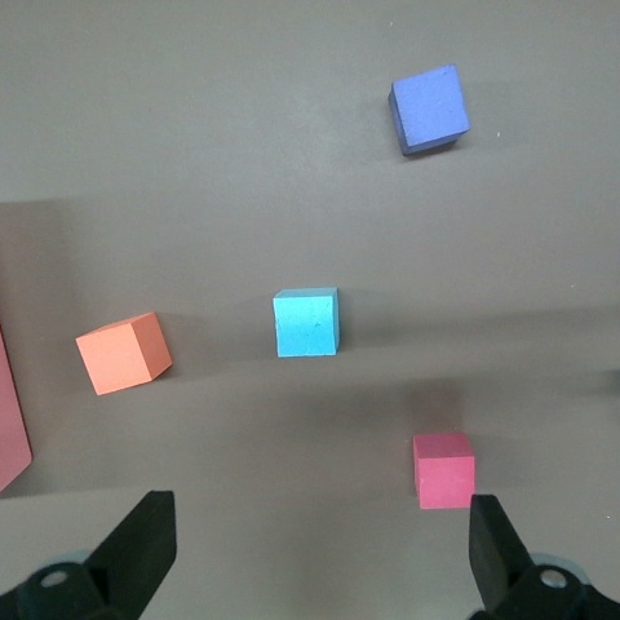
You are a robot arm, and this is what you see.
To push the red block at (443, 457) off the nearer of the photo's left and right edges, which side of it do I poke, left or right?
left
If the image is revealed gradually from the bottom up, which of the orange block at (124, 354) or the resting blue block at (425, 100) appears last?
the resting blue block
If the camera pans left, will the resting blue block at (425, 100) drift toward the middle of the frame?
no
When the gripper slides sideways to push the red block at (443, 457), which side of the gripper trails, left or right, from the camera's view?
left
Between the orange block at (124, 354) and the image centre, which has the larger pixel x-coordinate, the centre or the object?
the centre
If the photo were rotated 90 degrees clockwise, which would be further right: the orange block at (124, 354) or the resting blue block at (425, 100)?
the resting blue block
